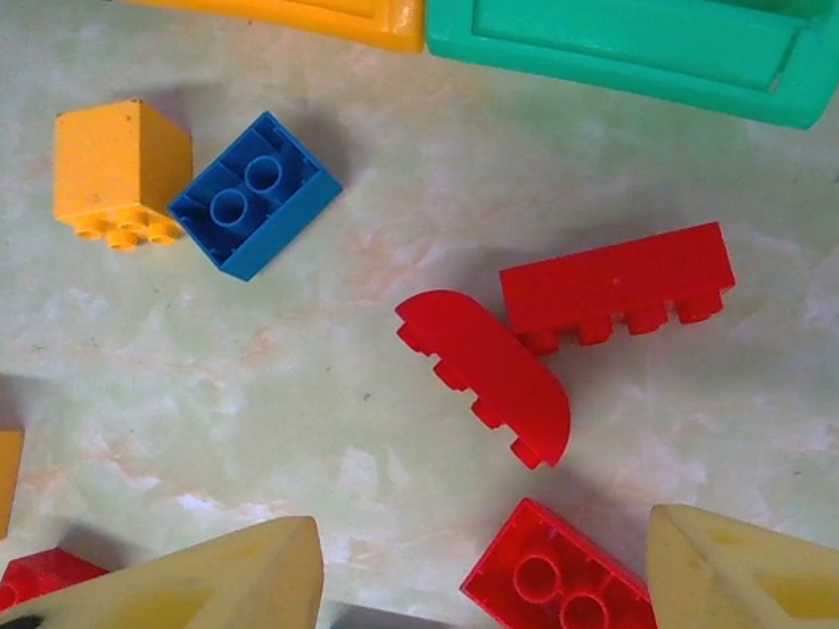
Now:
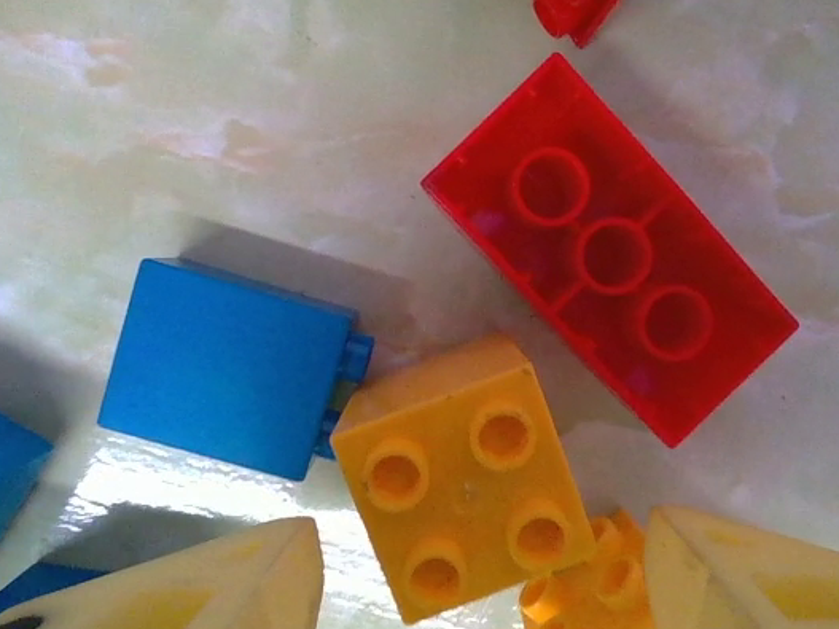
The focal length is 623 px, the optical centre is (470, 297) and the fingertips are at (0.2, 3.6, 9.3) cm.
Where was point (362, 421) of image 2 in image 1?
out of view
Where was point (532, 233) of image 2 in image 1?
[532, 607]
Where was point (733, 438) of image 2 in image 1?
out of view
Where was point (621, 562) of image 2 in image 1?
out of view
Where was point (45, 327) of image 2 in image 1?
out of view
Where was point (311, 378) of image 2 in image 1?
out of view
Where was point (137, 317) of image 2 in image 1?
out of view
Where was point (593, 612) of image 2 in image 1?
out of view
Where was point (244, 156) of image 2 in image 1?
[361, 559]
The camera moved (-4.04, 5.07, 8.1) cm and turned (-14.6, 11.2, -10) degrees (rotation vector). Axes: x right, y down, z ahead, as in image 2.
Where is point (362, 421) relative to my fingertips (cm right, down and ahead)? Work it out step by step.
In image 1: out of view, so can't triangulate
Estimated depth ≈ 9.4 cm
Right of the camera = (x - centre x) × depth / focal length = (362 - 470) × 9.4 / 623 = -1.6 cm
Down from the camera = (y - centre y) × depth / focal length = (421 - 297) × 9.4 / 623 = 1.9 cm
From the fingertips = (right, down, depth) - fingertips = (-1.6, 1.9, 9.4) - (0.2, 3.6, 9.3) = (-1.8, -1.7, 0.1) cm
Between the fingers? maybe
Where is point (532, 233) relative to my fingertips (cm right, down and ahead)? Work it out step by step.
In image 1: (532, 607)
Lens distortion: small
With the camera's turn undone = (532, 607) rotated by (14.6, -11.2, 10) degrees = (372, 425)
Shift in y = 425 - 233 = 192 px
Pixels from centre = 425 - 297 = 128 px
Depth = (focal length × move down - pixels from centre × move ahead) / shift = (623 × 5.07 - 128 × 8.1) / 192 = (3158.61 - 1036.8) / 192 = 2121.81 / 192 = 11.1 cm
Right of the camera = (x - centre x) × depth / focal length = (532 - 470) × 11.1 / 623 = 1.1 cm
Down from the camera = (y - centre y) × depth / focal length = (233 - 297) × 11.1 / 623 = -1.1 cm
From the fingertips = (right, down, depth) - fingertips = (1.1, -1.1, 11.1) - (0.2, 3.6, 9.3) = (0.9, -4.7, 1.8) cm
Between the fingers? no
